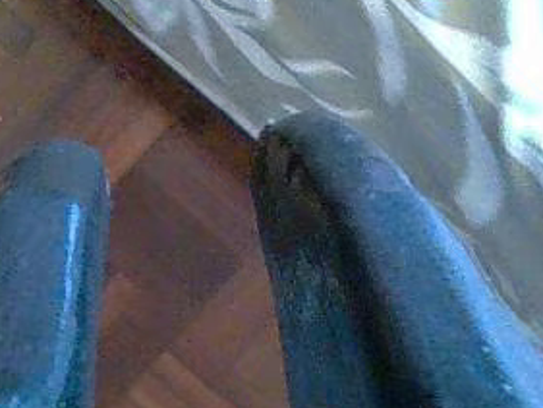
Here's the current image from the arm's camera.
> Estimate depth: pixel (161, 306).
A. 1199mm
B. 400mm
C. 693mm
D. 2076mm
C.
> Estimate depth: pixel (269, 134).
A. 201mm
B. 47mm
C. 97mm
C.
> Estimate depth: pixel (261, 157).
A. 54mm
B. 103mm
B.
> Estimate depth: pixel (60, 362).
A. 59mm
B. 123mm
A.
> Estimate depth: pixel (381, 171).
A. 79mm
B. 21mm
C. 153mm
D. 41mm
A.
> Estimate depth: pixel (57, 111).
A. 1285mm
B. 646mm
B.
